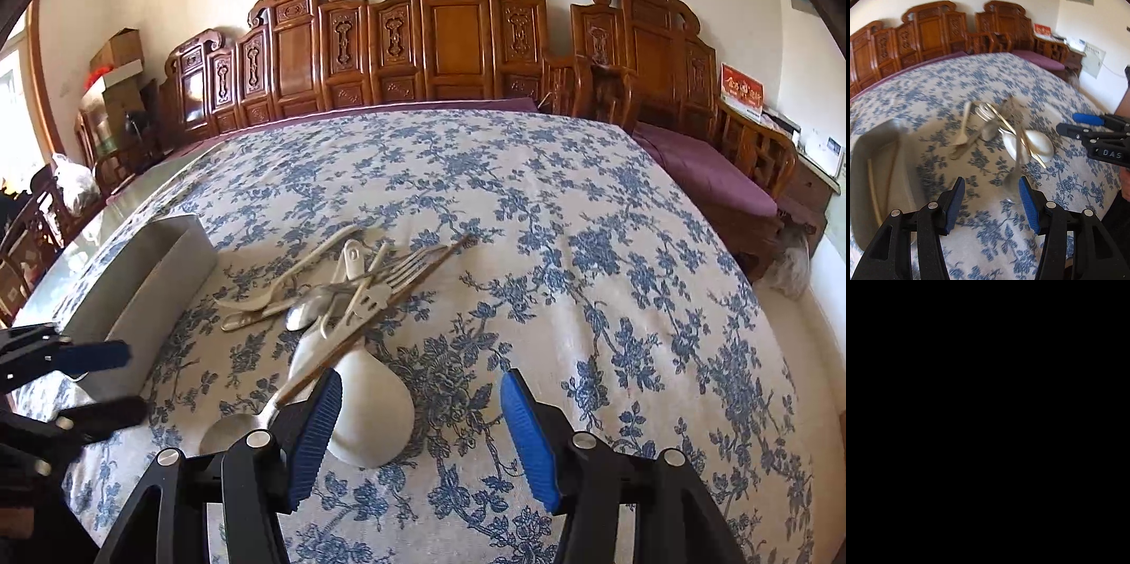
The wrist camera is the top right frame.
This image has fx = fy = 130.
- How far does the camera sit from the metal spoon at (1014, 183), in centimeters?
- 18.3 centimeters.
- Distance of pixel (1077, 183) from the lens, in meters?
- 0.180 meters.
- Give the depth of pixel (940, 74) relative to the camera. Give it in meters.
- 0.434 meters.
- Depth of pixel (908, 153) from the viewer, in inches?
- 8.1 inches.
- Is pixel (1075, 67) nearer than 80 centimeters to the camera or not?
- No.
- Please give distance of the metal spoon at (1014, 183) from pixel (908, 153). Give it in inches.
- 7.4 inches.
